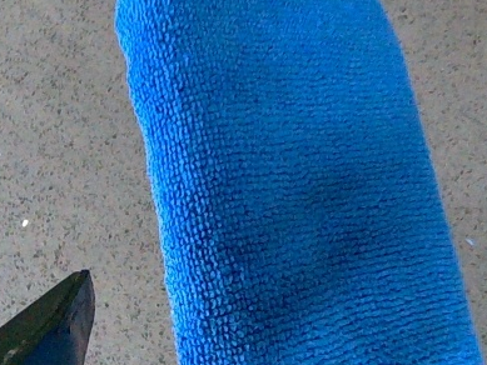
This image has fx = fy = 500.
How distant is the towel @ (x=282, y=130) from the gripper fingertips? 0.057 metres.
